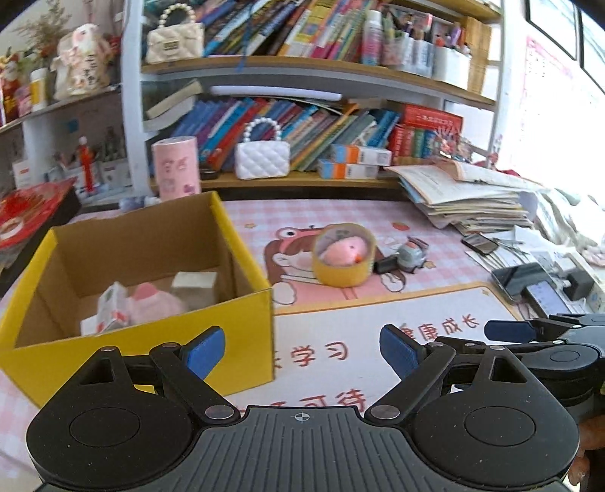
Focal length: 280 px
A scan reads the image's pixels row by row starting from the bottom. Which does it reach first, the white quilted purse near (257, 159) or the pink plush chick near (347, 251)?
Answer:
the pink plush chick
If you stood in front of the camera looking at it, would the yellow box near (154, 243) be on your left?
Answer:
no
